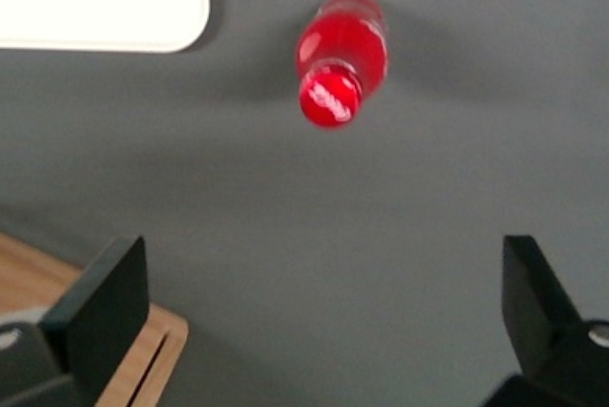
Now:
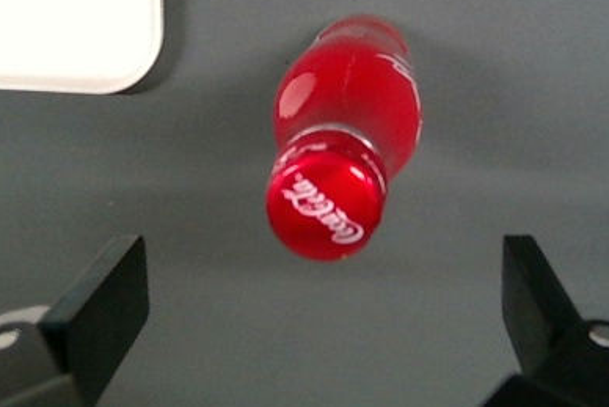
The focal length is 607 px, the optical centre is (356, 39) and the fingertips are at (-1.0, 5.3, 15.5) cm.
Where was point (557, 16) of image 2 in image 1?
out of view
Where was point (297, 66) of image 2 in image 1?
[309, 28]
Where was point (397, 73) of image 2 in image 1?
[371, 33]
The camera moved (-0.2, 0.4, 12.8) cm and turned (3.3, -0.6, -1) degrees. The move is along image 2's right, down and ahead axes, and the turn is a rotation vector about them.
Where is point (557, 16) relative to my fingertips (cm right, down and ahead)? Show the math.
Match in image 1: out of view, so can't triangulate
Estimated depth ≈ 31.2 cm
Right of the camera = (x − centre x) × depth / focal length = (557 − 356) × 31.2 / 607 = 10.3 cm
Down from the camera = (y − centre y) × depth / focal length = (16 − 39) × 31.2 / 607 = -1.2 cm
From the fingertips = (right, down, depth) − fingertips = (10.3, -1.2, 31.2) − (-1.0, 5.3, 15.5) = (11.3, -6.5, 15.7) cm
Between the fingers? no
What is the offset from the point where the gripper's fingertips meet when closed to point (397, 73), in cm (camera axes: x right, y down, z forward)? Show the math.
Match in image 1: (371, 33)
Lens distortion: small
Without the rotation = (371, 33) rotated by (-3.3, 0.6, 1) degrees = (377, 68)
Disparity in x = 377 − 397 = -20 px
Pixels from centre = 377 − 356 = 21 px
Depth = (focal length × move right − pixels from centre × move ahead) / disparity = (607 × (-0.2) − 21 × 12.8) / (-20) = (-121.4 − 268.8) / (-20) = -390.2 / (-20) = 19.5 cm
Right of the camera = (x − centre x) × depth / focal length = (397 − 356) × 19.5 / 607 = 1.3 cm
Down from the camera = (y − centre y) × depth / focal length = (73 − 39) × 19.5 / 607 = 1.1 cm
From the fingertips = (right, down, depth) − fingertips = (1.3, 1.1, 19.5) − (-1.0, 5.3, 15.5) = (2.3, -4.2, 4.0) cm
Between the fingers? no
